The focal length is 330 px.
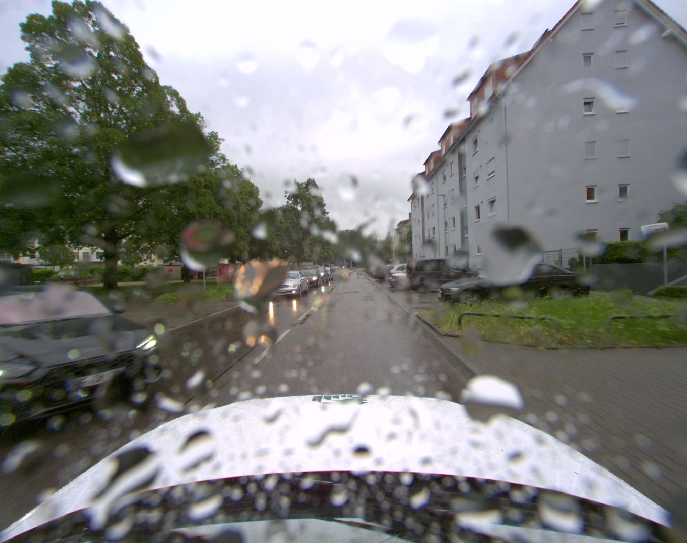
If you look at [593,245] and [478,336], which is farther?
[593,245]

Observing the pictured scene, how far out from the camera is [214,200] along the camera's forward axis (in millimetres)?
18622

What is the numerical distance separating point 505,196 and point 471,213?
20.9 ft

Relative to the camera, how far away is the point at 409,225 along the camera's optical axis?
212ft

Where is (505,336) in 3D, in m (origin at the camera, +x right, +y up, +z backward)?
(2.96, -1.18, -6.23)

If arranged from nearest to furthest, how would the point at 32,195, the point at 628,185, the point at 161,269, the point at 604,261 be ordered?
the point at 32,195
the point at 604,261
the point at 628,185
the point at 161,269

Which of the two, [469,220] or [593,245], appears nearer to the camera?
[593,245]

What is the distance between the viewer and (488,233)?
25.2 meters

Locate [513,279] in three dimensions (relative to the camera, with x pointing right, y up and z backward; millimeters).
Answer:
(5210, -252, -10358)

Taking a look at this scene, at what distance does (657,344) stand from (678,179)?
22.9m

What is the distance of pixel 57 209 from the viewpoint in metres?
16.0

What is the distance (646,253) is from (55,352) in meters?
20.6

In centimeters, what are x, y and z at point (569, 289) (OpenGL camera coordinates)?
(685, -53, -1030)

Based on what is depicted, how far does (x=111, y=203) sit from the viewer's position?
1346cm

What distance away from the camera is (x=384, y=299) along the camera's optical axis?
13.9m

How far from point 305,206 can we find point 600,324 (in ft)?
115

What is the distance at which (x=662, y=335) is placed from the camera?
5819 millimetres

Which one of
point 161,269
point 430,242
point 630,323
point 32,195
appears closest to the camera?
point 630,323

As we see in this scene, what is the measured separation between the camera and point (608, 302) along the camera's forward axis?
24.4 feet

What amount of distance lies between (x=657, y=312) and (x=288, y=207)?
33706mm

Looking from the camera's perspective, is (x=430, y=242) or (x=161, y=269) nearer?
(x=161, y=269)

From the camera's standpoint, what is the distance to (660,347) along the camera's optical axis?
214 inches

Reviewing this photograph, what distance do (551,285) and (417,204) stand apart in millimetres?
43687
